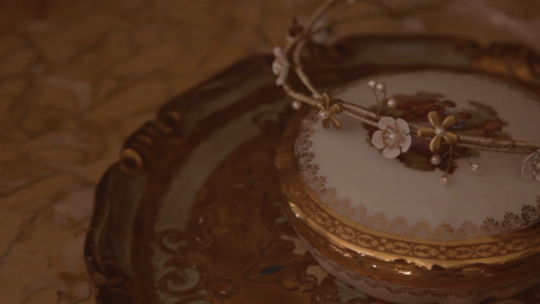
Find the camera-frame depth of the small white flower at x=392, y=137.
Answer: 34 centimetres.
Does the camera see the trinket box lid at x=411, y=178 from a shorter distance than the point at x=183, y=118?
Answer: Yes.
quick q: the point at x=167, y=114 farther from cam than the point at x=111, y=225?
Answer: Yes.
